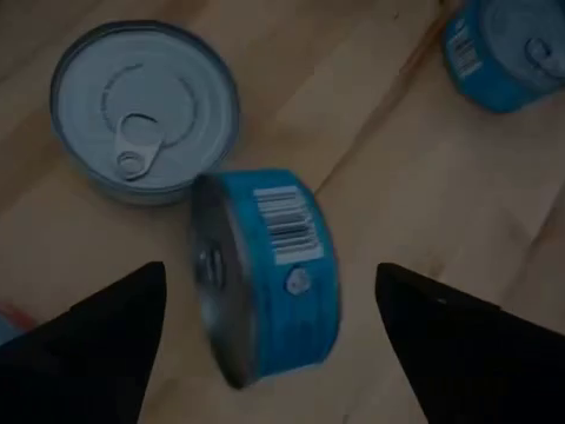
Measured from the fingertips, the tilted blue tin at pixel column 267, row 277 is 0.9 cm away.
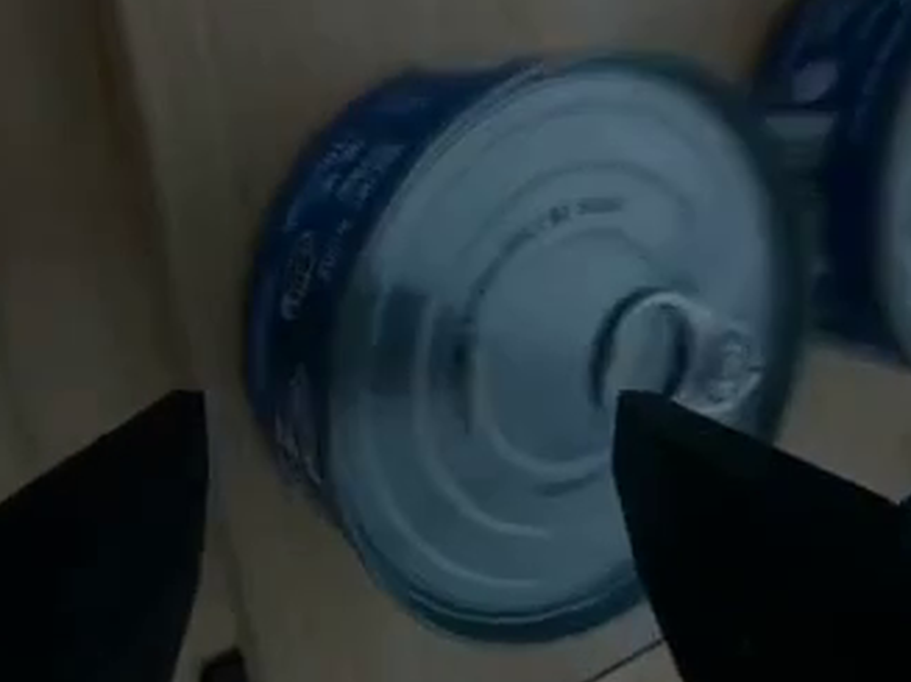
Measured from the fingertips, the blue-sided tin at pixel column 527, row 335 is 2.4 cm away.
